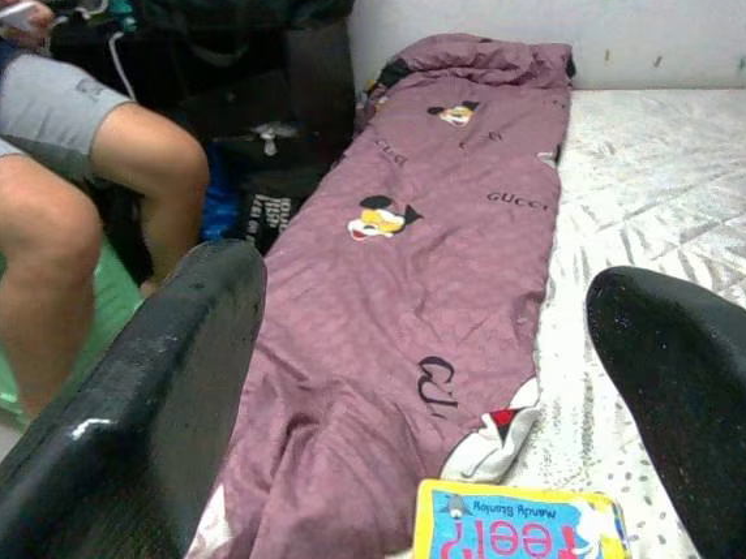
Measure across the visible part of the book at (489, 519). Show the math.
Physical size ≈ 16.8 cm
Edges: (415, 519), (622, 519)
Apparent size = 622 - 415 = 207 px
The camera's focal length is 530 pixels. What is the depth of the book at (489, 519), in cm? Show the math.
Depth = focal length · physical size / apparent size = 530 · 16.8 / 207 = 43.0 cm
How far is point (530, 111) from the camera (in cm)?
116.4
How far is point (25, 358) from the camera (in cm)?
78.9
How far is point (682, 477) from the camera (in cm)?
7.5
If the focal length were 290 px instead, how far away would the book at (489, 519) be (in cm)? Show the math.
Depth = focal length · physical size / apparent size = 290 · 16.8 / 207 = 23.5 cm
